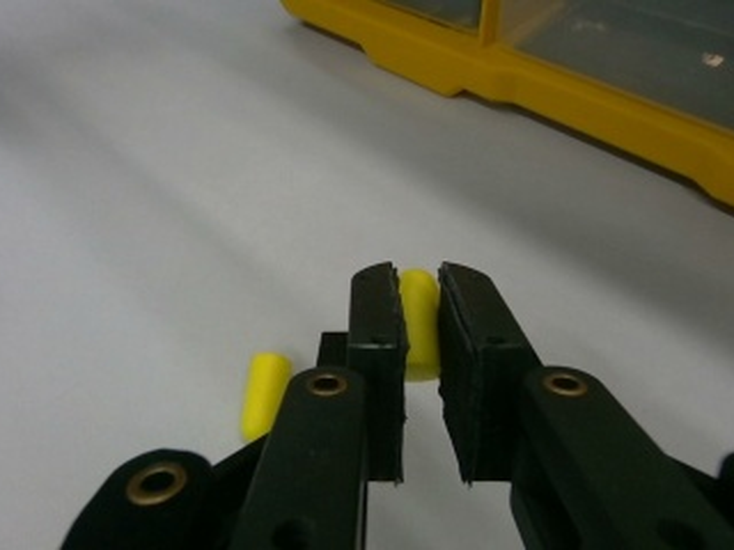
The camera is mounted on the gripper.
The distance between the lens and the surface at (x=326, y=312) is 16.2 cm.
Of the surface at (x=134, y=122) and the small yellow plug at (x=418, y=321), the one nearer the lens is the small yellow plug at (x=418, y=321).
The camera sees the surface at (x=141, y=303) at a depth of 17.1 cm.
Relative to the camera, the surface at (x=608, y=333) sits at a depth of 14.9 cm.
Measured point to point, the small yellow plug at (x=418, y=321) and the surface at (x=99, y=49) are 29.2 cm apart.
